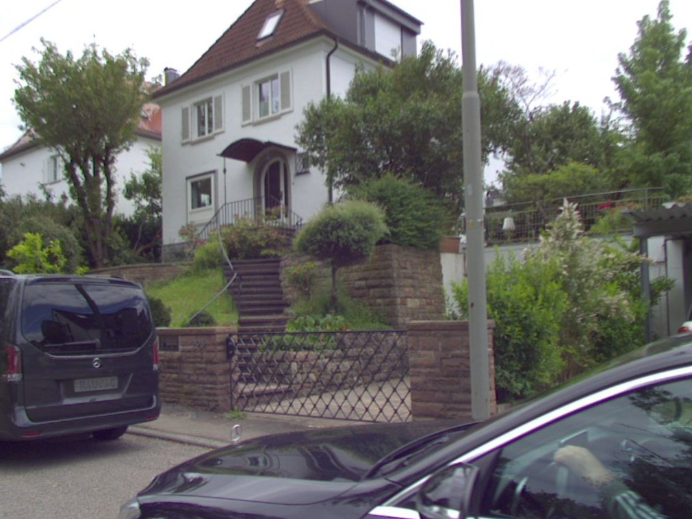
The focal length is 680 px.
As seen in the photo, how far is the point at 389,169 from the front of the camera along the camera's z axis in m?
16.9

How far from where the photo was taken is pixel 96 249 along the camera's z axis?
24.1 m

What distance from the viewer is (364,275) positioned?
1462 centimetres

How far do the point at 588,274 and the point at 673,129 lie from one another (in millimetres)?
7403

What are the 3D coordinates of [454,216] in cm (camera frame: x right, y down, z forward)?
(236, -93, 1552)

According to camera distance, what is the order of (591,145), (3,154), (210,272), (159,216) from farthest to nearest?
(3,154)
(159,216)
(591,145)
(210,272)

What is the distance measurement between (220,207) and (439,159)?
35.5ft

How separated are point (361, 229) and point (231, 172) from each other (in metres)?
12.2

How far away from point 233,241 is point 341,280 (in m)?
6.71

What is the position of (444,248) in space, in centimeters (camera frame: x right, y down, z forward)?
(229, -23, 1643)

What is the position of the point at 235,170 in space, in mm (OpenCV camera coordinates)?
(-3888, -3031, 23762)

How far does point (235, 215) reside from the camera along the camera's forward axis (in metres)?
23.6

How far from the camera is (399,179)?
16.2 metres

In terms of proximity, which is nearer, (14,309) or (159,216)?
(14,309)

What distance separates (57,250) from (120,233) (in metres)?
10.6

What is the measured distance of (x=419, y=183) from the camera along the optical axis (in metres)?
14.7

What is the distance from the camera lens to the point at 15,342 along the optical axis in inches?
236

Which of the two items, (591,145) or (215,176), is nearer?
(215,176)

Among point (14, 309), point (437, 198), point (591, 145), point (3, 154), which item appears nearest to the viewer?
point (14, 309)

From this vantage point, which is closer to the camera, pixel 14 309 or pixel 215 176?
pixel 14 309

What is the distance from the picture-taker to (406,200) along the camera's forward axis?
14690 millimetres

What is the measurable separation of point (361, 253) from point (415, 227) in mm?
2476

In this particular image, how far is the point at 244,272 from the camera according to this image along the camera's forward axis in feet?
55.7
